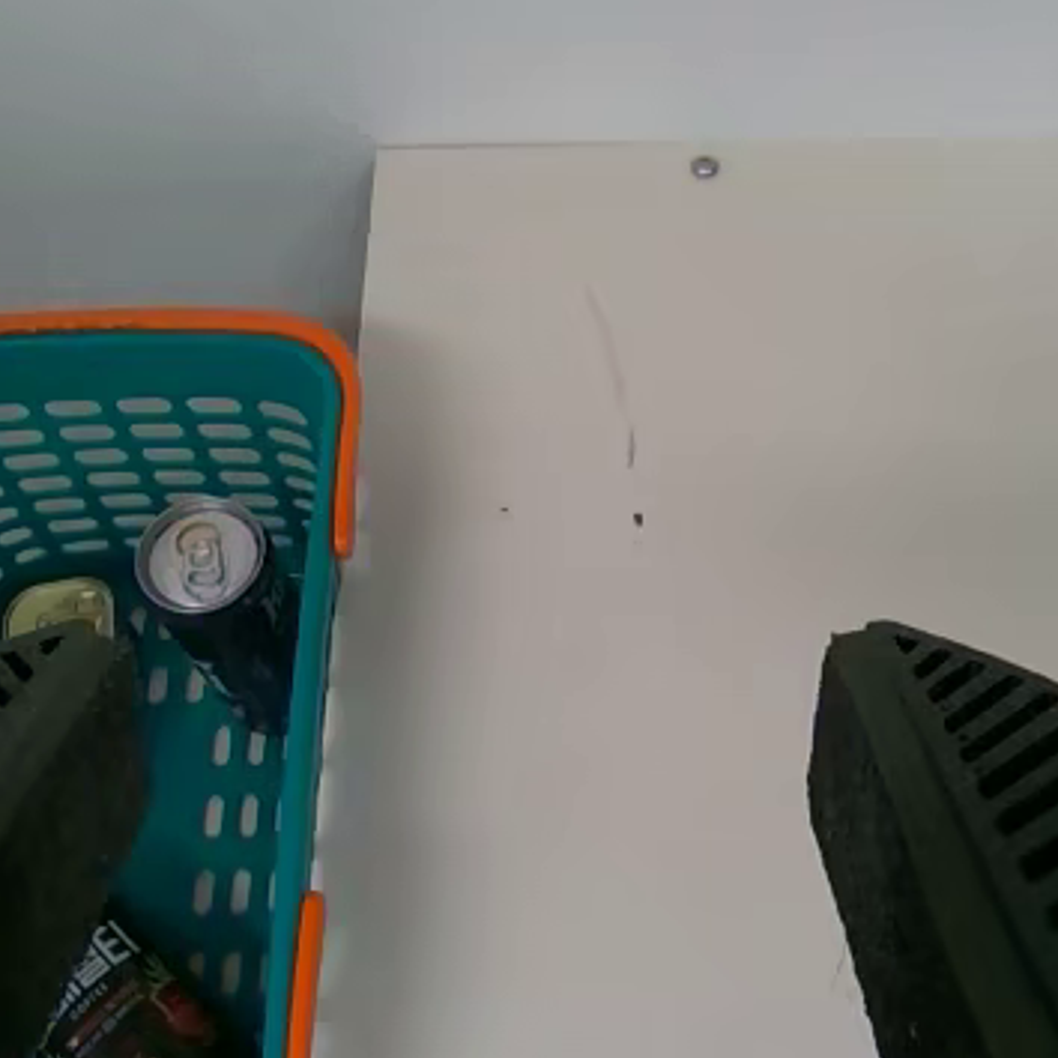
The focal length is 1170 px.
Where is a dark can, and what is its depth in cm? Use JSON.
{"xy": [213, 581], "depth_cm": 48.2}
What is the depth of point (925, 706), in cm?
10.3
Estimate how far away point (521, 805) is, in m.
0.449
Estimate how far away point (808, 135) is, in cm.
60.1
